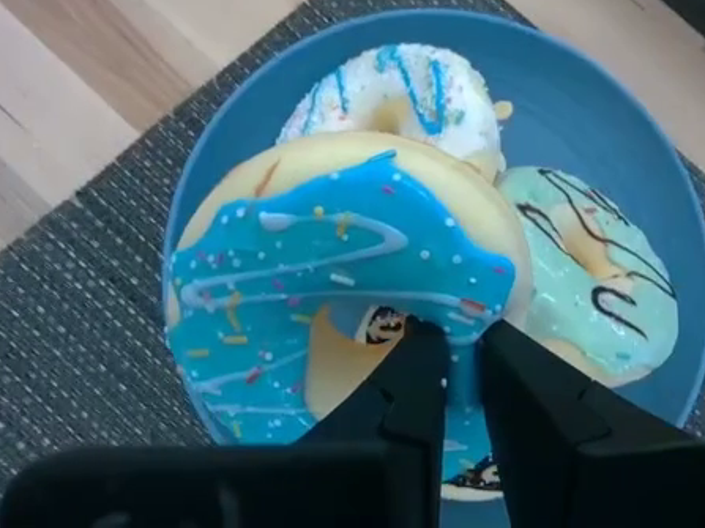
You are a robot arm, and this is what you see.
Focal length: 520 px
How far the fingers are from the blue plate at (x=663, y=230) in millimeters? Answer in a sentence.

The blue plate at (x=663, y=230) sits 134 millimeters from the gripper's fingertips.

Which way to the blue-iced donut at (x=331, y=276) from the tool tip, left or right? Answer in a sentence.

With respect to the fingers, the blue-iced donut at (x=331, y=276) is located on the left.

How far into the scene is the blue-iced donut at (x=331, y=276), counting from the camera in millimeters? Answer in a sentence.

The image puts the blue-iced donut at (x=331, y=276) at a depth of 101 millimeters.

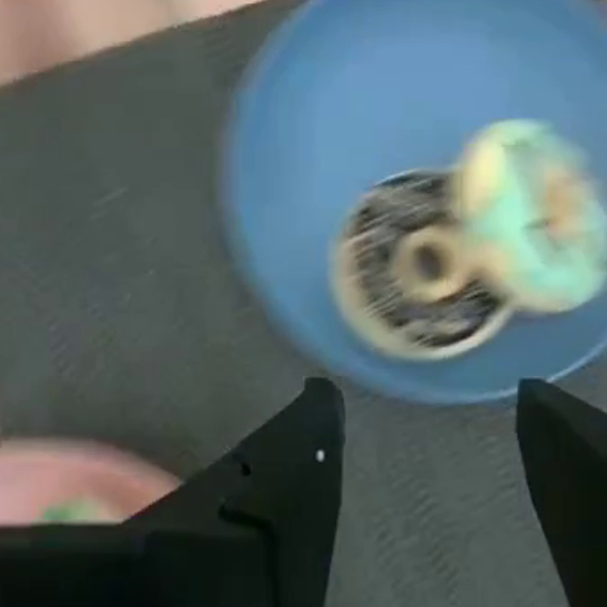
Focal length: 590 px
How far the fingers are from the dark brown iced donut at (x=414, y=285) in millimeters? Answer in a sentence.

The dark brown iced donut at (x=414, y=285) sits 136 millimeters from the gripper's fingertips.

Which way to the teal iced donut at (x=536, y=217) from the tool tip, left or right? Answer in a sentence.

With respect to the fingers, the teal iced donut at (x=536, y=217) is located on the right.

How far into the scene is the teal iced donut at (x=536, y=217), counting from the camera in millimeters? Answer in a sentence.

The image puts the teal iced donut at (x=536, y=217) at a depth of 225 millimeters.

